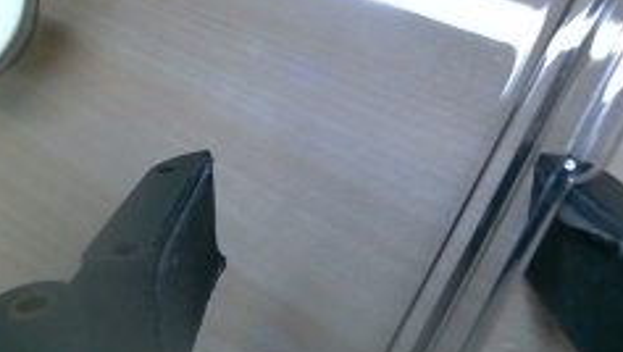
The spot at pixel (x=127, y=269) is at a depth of 68 mm.
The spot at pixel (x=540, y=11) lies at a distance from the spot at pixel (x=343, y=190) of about 58 mm.
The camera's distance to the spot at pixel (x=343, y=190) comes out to 126 mm.
